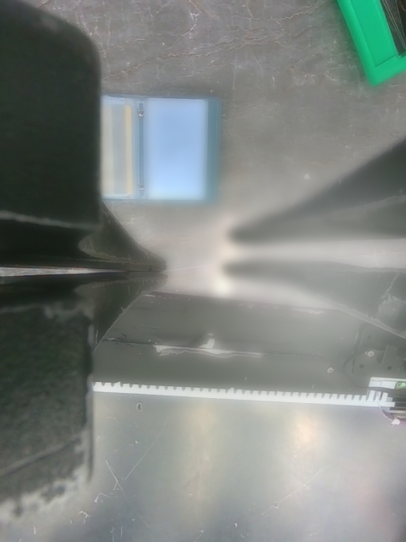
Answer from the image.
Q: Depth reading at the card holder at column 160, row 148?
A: It's about 33.3 cm away.
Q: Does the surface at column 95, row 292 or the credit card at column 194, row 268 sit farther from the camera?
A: The credit card at column 194, row 268 sits farther back.
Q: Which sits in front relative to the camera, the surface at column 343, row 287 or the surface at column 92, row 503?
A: The closer one is the surface at column 343, row 287.
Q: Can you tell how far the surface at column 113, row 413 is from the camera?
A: It's 40.9 cm away.
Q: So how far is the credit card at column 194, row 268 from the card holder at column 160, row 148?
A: approx 13.2 cm
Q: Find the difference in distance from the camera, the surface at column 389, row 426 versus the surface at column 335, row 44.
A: That's about 12.4 cm.
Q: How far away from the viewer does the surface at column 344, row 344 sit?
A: Maybe 42.3 cm.
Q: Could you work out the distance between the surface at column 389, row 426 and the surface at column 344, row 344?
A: approx 15.5 cm
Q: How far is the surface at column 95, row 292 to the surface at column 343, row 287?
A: Just about 6.9 cm.
